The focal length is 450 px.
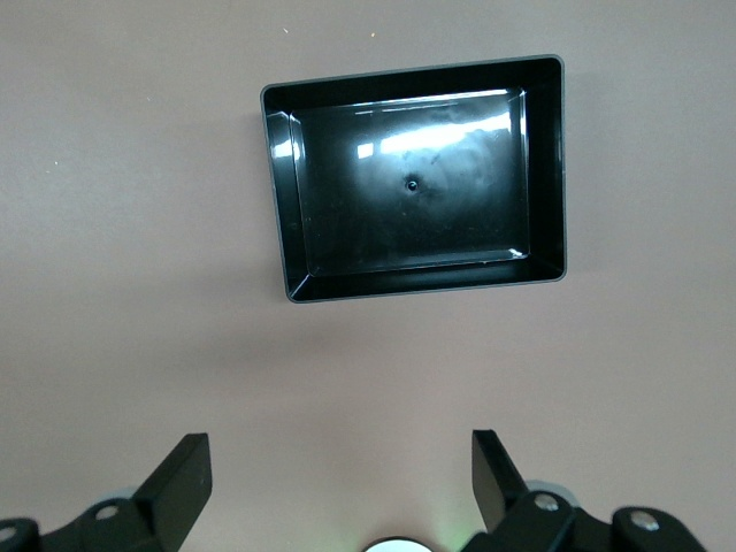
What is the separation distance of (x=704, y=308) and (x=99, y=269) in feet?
2.758

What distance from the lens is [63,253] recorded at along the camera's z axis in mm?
619

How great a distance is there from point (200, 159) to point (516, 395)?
54.6 centimetres

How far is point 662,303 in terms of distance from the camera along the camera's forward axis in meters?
0.604

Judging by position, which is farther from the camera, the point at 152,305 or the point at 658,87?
the point at 152,305

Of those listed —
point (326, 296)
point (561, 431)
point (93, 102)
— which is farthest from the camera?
point (561, 431)

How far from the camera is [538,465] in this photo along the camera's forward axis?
65.8cm

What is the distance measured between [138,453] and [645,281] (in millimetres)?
780

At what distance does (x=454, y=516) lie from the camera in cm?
68.0

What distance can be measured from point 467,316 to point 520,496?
1.689ft

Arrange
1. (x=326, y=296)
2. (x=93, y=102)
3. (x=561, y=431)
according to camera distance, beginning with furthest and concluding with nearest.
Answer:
(x=561, y=431)
(x=93, y=102)
(x=326, y=296)

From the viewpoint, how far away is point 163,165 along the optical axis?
0.591 meters

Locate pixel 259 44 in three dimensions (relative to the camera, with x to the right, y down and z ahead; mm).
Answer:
(-141, -295, 557)

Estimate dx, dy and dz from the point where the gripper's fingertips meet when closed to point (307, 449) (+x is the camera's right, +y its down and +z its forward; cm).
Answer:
(-8.4, 19.7, 50.1)

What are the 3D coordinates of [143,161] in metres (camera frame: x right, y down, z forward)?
(-0.304, -0.155, 0.591)

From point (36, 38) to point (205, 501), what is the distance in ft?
2.230

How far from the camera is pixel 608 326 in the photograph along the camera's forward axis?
613mm

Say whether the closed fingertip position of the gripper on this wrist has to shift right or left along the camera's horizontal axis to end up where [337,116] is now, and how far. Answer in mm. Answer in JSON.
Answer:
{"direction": "left", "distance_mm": 31}

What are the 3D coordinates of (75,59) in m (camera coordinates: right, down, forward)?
(-0.381, -0.282, 0.568)

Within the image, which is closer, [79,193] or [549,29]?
[549,29]

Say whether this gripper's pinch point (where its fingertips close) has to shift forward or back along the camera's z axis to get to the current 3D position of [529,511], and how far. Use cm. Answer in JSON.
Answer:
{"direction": "back", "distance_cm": 6.2}

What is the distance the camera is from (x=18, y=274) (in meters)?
0.626

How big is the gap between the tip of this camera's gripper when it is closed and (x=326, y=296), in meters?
0.373

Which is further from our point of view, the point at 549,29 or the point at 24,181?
the point at 24,181

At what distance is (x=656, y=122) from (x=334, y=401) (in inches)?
22.39

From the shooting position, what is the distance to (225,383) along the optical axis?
650 millimetres

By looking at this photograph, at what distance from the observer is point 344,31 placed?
0.551 meters
